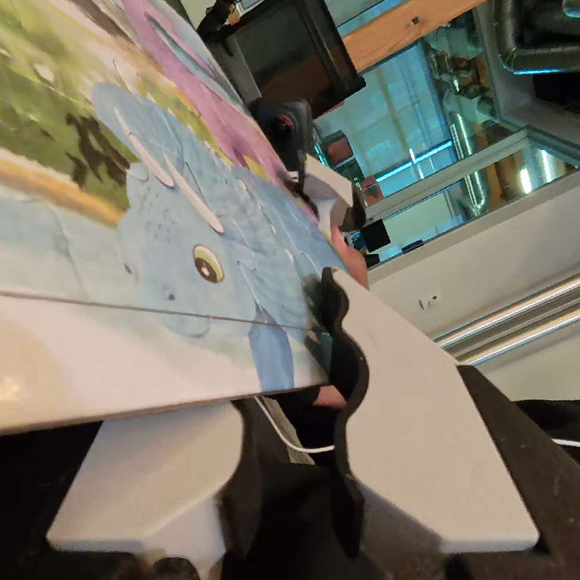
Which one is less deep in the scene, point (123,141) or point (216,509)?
point (216,509)

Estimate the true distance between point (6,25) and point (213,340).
~2.6 inches

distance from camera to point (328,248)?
~7.8 inches

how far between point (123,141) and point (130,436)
~2.3 inches

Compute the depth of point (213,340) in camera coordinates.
~3.5 inches

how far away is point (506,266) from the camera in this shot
~124.1 inches

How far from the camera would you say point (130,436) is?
~3.1 inches

